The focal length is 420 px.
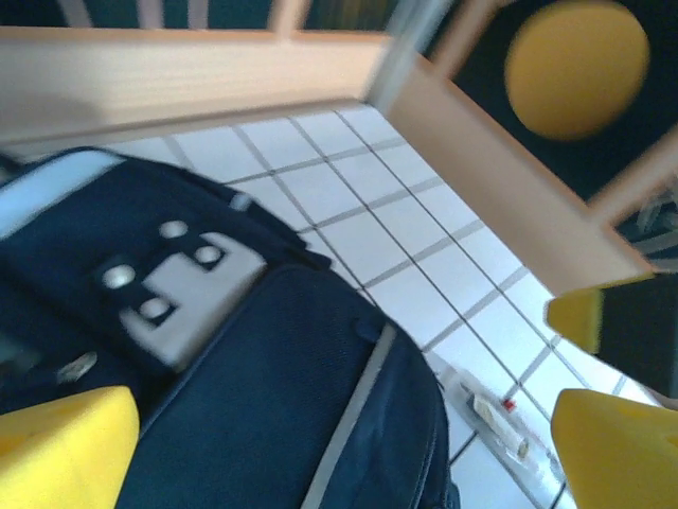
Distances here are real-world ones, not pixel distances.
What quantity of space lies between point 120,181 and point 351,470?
281mm

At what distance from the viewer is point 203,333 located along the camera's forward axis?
0.972 feet

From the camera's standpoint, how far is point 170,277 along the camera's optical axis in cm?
31.2

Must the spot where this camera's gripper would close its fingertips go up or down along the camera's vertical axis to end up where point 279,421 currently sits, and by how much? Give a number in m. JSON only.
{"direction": "down", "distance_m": 0.069}

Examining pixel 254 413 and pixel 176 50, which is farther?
pixel 176 50

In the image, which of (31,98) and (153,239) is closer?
(153,239)

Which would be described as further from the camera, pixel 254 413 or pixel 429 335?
pixel 429 335

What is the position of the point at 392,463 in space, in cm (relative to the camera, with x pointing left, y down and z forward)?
(-3.5, 13.0, 26.2)

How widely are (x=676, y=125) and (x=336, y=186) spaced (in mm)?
444

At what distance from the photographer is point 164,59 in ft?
1.610

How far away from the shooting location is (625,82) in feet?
1.807

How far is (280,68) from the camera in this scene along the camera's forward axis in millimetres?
615

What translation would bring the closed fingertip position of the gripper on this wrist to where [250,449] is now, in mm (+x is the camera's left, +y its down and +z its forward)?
(53, 81, 156)

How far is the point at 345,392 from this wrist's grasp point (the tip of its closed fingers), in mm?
199

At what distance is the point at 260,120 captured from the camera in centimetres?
62.1

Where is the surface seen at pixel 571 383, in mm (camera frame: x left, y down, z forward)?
(-308, 166, 545)

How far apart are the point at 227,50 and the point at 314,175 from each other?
0.639 ft

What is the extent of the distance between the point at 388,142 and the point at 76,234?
0.534 metres

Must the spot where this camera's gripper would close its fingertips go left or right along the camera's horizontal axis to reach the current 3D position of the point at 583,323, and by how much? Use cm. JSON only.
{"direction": "right", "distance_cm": 12.6}

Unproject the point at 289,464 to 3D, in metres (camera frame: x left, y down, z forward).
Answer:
(0.029, 0.125, 0.251)

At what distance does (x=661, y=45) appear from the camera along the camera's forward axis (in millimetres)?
516

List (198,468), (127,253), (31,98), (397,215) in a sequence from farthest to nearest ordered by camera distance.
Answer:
(397,215)
(31,98)
(127,253)
(198,468)

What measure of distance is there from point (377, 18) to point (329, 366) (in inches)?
23.53

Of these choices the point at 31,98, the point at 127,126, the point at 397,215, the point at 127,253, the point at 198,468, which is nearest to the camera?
the point at 198,468

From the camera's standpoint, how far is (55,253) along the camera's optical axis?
0.289m

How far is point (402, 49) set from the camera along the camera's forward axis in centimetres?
73.0

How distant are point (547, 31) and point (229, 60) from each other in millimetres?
451
